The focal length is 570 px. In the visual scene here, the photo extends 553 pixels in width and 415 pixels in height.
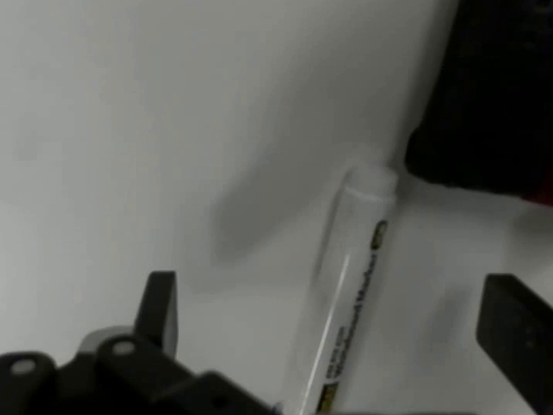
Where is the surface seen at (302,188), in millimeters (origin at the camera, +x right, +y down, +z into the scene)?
(7, -5, 170)

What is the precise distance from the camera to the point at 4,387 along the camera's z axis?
9.7 cm

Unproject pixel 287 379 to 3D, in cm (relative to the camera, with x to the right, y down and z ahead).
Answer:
(0.4, 5.9, 19.3)

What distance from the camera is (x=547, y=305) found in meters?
0.14

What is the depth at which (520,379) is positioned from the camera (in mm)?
144

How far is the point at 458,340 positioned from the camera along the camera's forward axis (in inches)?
7.57

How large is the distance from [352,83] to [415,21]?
0.02 metres

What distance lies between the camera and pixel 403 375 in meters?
0.20

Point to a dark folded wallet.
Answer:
(540,91)

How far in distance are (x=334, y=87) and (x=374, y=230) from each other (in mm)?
41

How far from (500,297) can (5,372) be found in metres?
0.12

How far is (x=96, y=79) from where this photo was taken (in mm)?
154

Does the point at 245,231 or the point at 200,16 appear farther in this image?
the point at 245,231

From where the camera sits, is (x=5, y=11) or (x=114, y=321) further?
(x=114, y=321)

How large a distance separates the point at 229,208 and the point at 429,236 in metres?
0.06

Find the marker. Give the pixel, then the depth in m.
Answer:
[347,277], 0.169 m

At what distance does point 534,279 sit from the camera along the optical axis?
18.5cm

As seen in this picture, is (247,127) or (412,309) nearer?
(247,127)

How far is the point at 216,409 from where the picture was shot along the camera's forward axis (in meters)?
0.09
